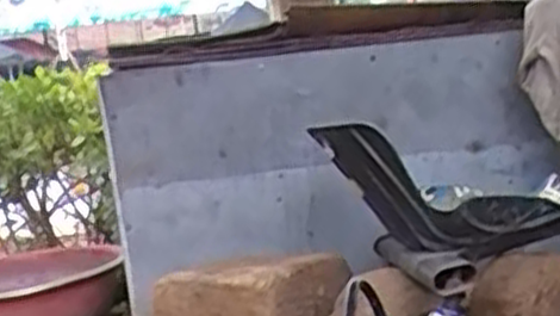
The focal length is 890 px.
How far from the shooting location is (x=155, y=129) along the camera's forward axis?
57.21 inches

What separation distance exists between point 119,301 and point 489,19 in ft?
2.695

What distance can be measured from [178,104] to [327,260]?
15.01 inches

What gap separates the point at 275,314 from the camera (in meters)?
1.172

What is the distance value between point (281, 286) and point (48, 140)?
123.7cm

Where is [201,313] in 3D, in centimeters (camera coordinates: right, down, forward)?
(-10.8, 21.5, 123.5)

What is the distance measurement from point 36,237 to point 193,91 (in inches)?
35.54

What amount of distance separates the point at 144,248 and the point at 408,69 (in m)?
0.519

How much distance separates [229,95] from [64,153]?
0.858 metres

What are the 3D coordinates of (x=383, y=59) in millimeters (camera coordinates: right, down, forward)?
(170, -163, 1453)

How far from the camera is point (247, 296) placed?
46.90 inches

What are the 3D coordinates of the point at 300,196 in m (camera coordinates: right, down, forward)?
(0.035, 0.063, 1.470)

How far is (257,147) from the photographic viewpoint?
147.5 cm

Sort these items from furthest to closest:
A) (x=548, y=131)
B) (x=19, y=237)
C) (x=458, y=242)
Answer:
(x=19, y=237) > (x=548, y=131) > (x=458, y=242)

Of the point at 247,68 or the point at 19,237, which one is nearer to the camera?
the point at 247,68

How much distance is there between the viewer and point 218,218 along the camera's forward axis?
1.445 meters

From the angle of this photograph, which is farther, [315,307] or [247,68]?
[247,68]

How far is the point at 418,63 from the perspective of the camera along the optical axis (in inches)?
57.19

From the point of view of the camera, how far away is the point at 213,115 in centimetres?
148.2

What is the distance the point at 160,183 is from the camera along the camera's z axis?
142.1cm

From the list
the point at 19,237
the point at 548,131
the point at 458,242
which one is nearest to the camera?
the point at 458,242

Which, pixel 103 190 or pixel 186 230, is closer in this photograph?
pixel 186 230

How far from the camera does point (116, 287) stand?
1.606 metres
